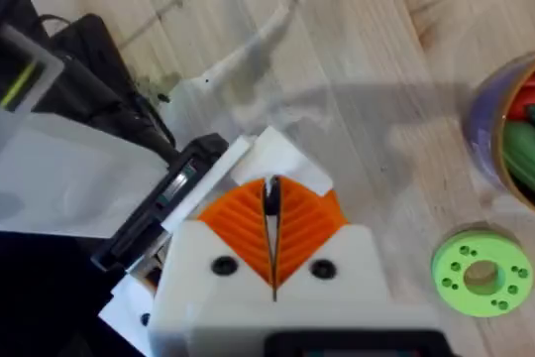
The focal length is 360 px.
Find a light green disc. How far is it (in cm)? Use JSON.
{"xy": [488, 297], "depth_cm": 35.9}
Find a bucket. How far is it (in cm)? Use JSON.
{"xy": [483, 128], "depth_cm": 28.5}
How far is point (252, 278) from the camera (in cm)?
11.2
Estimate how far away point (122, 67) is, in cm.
39.7
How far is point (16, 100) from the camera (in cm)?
12.6
